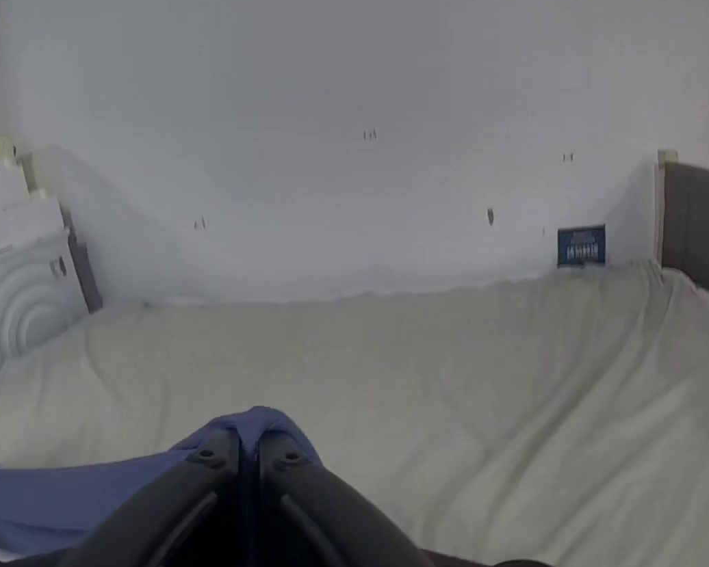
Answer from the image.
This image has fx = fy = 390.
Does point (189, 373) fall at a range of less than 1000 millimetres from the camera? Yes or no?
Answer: Yes
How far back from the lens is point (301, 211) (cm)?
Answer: 122.8 centimetres
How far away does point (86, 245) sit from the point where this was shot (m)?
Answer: 1.404 metres
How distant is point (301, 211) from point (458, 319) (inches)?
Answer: 24.1 inches
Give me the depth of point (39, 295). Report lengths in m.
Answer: 1.100 metres
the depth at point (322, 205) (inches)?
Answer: 47.8 inches
